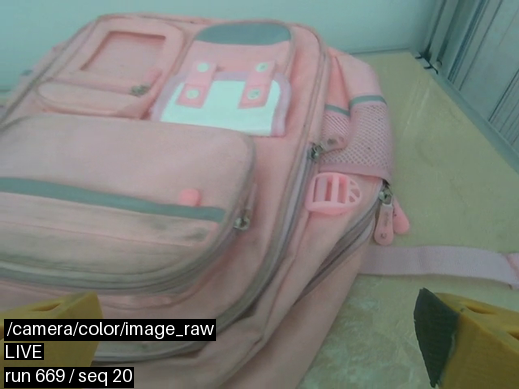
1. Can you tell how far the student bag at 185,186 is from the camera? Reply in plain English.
The camera is 209 millimetres from the student bag at 185,186.
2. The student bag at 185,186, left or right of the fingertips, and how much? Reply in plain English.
49 millimetres left, roughly.
